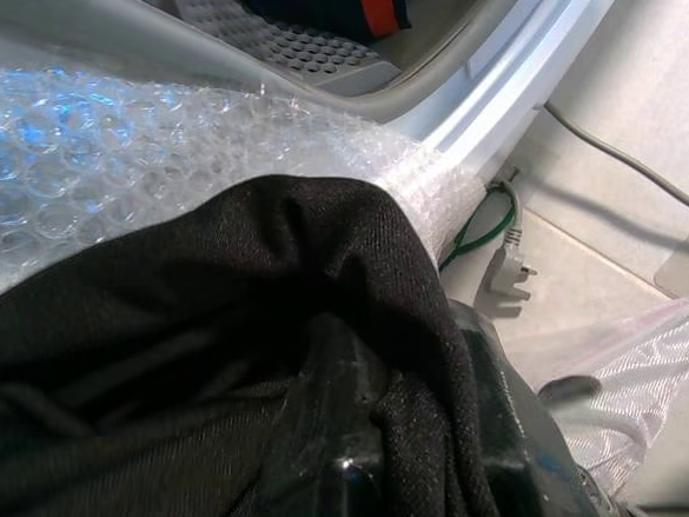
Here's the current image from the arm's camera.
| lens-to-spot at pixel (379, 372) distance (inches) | 2.6 |
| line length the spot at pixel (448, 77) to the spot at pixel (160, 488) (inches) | 9.7 |
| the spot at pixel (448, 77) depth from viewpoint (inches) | 10.4 |
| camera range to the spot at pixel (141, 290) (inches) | 3.2 |
